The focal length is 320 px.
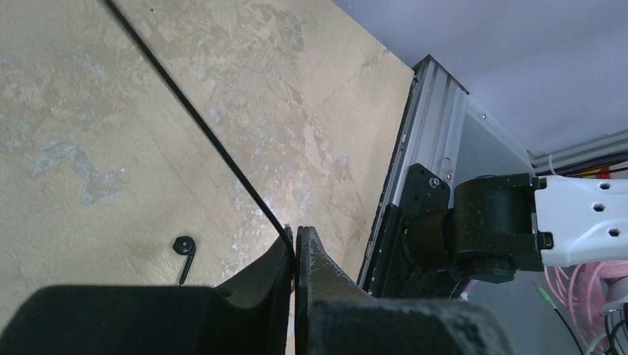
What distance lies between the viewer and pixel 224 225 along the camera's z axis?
28.0 centimetres

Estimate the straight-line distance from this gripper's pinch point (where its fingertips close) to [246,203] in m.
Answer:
0.159

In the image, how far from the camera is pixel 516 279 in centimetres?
46.2

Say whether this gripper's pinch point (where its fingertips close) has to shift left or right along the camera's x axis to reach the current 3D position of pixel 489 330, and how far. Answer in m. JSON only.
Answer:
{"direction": "right", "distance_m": 0.027}

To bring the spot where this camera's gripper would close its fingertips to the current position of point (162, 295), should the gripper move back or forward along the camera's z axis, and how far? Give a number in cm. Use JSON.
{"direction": "back", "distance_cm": 11.3}

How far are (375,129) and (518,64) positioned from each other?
252mm

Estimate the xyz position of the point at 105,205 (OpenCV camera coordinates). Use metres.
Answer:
(-0.162, 0.019, 0.239)

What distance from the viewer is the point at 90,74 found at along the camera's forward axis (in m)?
0.258

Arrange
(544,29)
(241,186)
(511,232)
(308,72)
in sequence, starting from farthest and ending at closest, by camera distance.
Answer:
(544,29), (308,72), (241,186), (511,232)

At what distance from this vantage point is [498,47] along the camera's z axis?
454 mm

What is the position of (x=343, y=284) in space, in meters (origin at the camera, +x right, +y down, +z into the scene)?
(0.007, 0.028, 0.086)

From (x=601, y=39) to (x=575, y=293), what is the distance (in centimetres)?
37.9

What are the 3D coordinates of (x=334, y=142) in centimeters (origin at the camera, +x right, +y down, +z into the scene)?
(1.8, -4.4, 36.9)

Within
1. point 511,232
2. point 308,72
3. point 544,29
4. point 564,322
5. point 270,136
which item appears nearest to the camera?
point 511,232

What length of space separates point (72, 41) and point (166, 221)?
166 millimetres

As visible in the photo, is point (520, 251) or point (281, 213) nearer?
point (520, 251)

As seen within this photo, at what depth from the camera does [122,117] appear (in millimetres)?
261

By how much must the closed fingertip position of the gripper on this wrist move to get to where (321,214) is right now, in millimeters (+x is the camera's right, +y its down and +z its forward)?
(11, 11, 186)

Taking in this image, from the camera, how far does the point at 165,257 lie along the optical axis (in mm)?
250

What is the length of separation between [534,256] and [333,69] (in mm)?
291

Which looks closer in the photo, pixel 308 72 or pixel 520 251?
pixel 520 251

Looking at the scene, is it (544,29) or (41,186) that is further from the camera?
(544,29)

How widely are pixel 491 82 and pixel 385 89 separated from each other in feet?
0.641

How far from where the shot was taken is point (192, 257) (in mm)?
259

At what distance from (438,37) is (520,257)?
1.168 feet

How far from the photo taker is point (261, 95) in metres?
0.336

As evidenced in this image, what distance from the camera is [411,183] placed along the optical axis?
399mm
